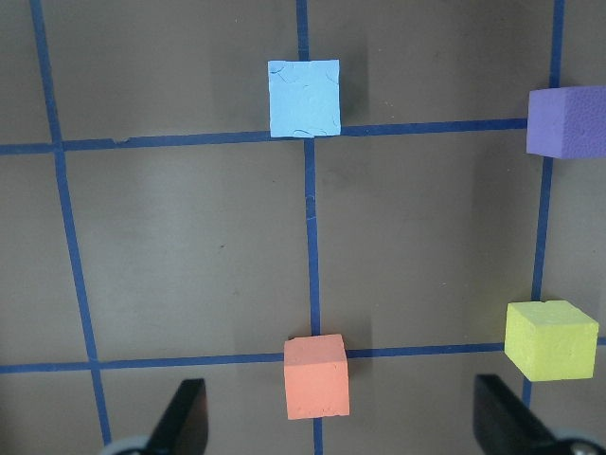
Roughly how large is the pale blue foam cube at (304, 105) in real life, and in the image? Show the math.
Physical size ≈ 5.9 cm
Opposite edges: (303, 62), (305, 136)
Size in the image = √((305 − 303)² + (136 − 62)²) = 74 px
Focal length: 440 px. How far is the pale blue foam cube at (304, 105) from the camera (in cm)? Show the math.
Depth = focal length × physical size / size in the image = 440 × 5.9 / 74 = 35.1 cm
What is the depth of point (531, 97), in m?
0.42
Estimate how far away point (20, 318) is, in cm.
47.0
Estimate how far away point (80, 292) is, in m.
0.46
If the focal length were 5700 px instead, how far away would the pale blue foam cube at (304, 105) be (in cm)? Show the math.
Depth = focal length × physical size / size in the image = 5700 × 5.9 / 74 = 454.5 cm
